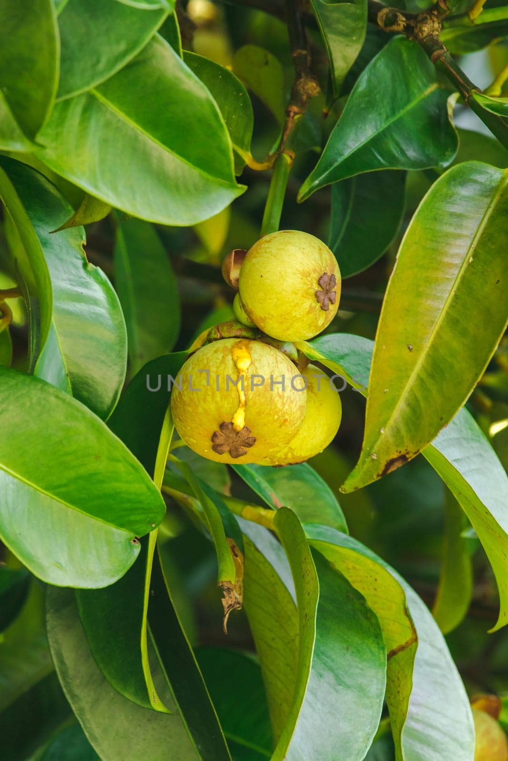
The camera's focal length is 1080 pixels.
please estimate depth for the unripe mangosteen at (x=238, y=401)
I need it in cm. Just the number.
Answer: 41.7
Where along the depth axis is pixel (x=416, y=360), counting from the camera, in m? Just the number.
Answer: 0.400
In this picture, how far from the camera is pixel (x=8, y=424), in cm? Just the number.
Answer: 39.3
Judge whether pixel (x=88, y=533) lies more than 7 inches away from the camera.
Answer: yes
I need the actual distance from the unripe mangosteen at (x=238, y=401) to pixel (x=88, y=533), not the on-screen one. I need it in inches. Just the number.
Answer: 3.0
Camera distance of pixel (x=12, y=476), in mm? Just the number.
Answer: 390
